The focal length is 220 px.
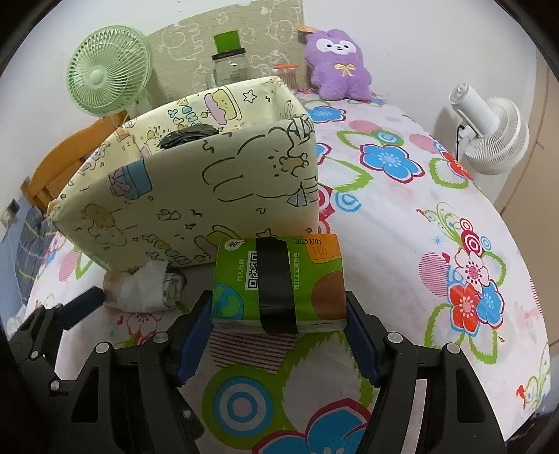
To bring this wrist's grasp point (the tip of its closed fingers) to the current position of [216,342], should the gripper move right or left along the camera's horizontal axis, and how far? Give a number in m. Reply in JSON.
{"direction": "left", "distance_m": 0.041}

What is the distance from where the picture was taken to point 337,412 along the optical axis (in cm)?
8.8

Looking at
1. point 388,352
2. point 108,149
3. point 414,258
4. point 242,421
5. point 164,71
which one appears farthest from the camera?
point 164,71

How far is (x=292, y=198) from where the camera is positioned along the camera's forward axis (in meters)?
0.12

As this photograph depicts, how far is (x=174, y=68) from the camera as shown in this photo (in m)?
0.39

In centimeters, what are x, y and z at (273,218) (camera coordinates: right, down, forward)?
(-0.3, -1.2, 12.6)

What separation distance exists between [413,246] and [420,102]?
0.64 metres

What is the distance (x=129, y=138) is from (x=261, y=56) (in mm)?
424

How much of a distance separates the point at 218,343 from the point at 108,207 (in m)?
0.11

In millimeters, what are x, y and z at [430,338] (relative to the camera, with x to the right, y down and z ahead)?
(98, 64, 102)

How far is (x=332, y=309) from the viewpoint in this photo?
0.10 m

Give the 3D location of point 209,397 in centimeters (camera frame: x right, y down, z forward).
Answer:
(-4.2, 9.7, 10.1)

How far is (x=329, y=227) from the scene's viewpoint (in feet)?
0.55

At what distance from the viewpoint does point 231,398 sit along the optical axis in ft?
0.33

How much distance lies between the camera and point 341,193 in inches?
7.46

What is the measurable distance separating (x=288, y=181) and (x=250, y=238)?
1.92 inches

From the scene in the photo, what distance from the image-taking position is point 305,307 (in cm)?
9.9

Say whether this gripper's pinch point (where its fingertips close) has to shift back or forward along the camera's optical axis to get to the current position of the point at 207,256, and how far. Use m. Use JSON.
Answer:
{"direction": "forward", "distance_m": 0.019}

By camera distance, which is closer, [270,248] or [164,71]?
[270,248]

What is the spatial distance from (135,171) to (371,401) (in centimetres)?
17.5

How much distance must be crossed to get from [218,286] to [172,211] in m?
0.05

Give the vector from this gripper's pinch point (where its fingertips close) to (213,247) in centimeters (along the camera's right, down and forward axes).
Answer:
(-4.4, -3.1, 1.2)

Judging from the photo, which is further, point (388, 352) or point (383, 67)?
point (383, 67)

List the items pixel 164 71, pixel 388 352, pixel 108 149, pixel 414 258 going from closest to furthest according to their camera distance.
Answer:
pixel 388 352 < pixel 414 258 < pixel 108 149 < pixel 164 71

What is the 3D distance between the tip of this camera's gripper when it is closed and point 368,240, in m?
0.08

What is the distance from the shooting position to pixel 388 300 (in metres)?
0.12

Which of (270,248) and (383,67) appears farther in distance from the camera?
(383,67)
